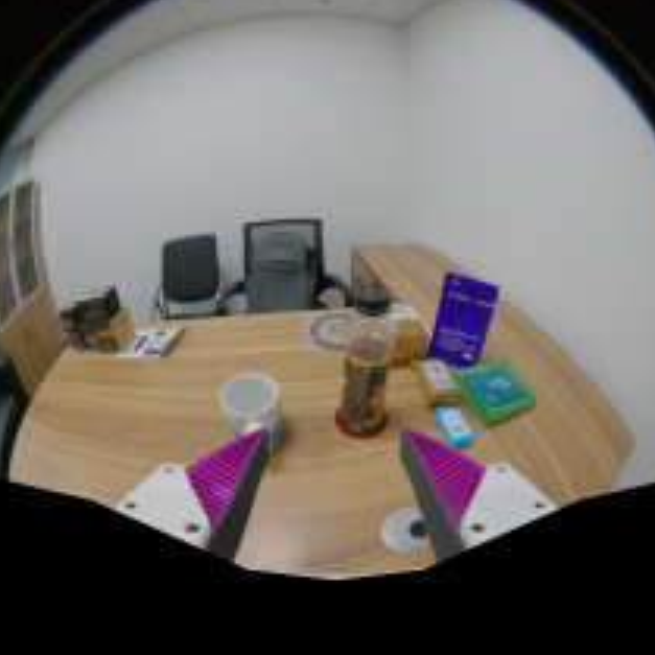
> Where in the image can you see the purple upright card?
(468,314)
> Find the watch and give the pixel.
I can't tell, because I don't see any watch.
